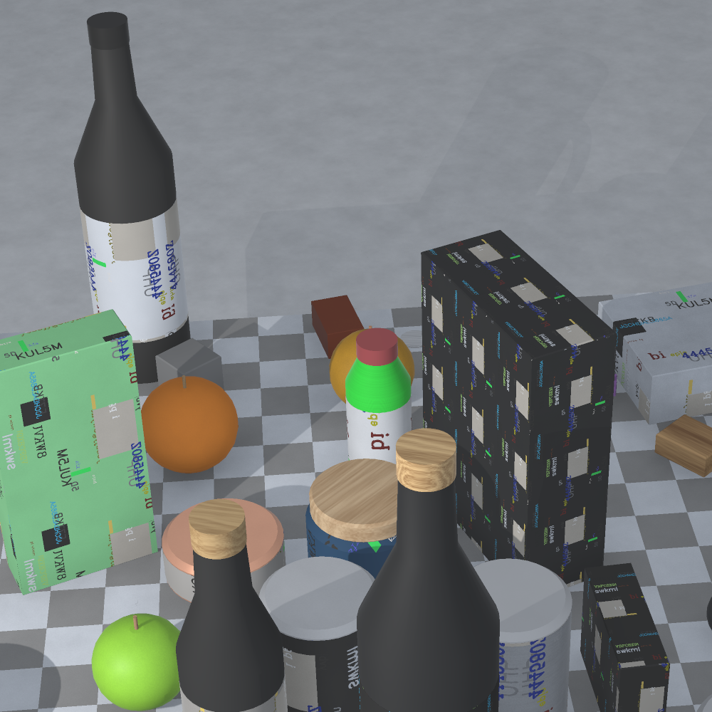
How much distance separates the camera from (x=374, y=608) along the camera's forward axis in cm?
94.6

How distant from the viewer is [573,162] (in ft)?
10.612

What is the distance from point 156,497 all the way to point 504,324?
0.334 metres

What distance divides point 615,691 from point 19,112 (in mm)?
2582

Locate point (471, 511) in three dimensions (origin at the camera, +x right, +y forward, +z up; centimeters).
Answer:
(8.2, 128.7, -11.0)

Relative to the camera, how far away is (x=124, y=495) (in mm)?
1263

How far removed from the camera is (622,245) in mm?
2993

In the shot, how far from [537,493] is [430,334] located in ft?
0.473

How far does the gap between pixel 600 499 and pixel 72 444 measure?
0.357 meters

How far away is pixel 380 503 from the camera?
1.176 meters

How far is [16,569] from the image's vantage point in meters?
1.262

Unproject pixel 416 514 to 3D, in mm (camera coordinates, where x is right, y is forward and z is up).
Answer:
(30, 907, -79)

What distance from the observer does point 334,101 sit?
3465mm

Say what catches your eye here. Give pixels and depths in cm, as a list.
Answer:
- coin (412, 339): 151.6 cm
- bottle (428, 599): 92.6 cm

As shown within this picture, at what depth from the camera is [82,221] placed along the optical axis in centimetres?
141.8

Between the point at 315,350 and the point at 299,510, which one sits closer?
the point at 299,510

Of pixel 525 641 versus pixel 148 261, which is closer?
pixel 525 641

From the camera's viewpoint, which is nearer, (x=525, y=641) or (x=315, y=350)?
(x=525, y=641)
